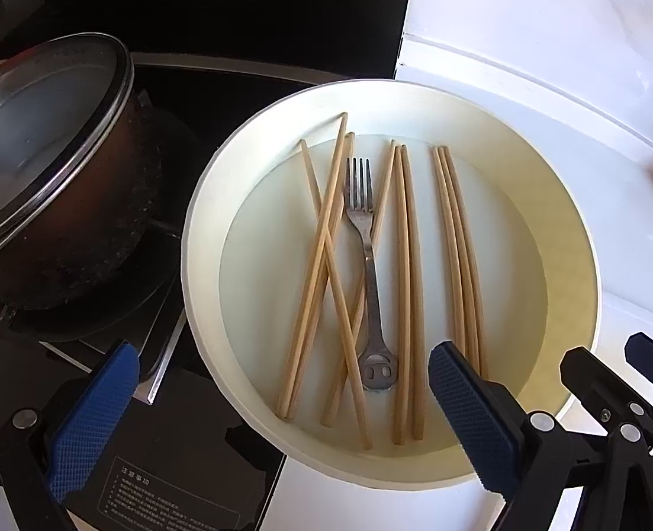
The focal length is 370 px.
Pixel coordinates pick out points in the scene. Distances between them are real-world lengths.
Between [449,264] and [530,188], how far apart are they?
0.337 ft

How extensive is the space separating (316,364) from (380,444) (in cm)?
6.8

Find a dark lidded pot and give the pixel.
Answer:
(18, 176)

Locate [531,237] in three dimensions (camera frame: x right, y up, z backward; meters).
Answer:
(0.182, 0.021, -0.283)

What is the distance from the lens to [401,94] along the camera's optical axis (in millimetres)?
274

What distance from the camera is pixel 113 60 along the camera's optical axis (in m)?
0.16

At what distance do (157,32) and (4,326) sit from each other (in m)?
0.39

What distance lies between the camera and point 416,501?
0.708 ft

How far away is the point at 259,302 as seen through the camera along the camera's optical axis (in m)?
0.24

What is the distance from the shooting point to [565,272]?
0.24 meters

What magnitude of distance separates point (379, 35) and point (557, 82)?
25.2 centimetres

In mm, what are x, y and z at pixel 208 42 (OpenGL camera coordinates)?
(-136, 267, -360)

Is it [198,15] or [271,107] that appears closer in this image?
[271,107]

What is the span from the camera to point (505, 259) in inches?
10.76

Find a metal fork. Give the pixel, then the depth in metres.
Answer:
(367,260), 0.258 metres

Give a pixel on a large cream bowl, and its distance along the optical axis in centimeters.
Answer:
[574,272], 23.4 centimeters

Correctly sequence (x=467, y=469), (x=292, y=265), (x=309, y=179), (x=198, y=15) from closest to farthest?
(x=467, y=469)
(x=292, y=265)
(x=309, y=179)
(x=198, y=15)

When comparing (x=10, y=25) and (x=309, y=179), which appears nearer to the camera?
(x=309, y=179)

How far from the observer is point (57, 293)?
0.558 feet

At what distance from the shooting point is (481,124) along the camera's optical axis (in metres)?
0.27
